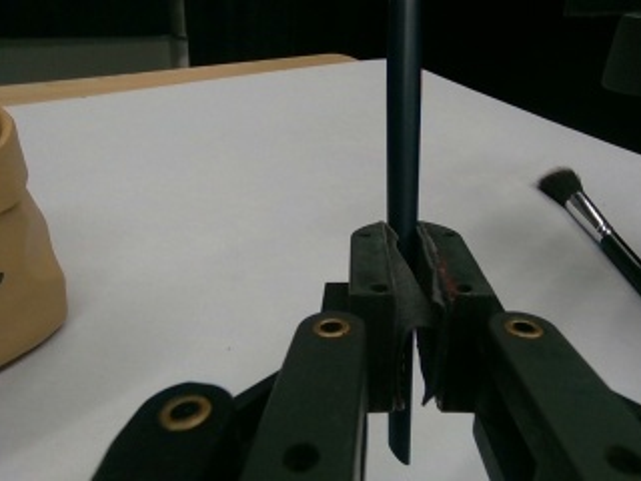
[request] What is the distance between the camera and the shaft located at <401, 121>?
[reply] 8.4 cm.
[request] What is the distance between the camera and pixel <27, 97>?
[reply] 38.4 cm.
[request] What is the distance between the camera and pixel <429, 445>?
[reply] 15.1 cm.
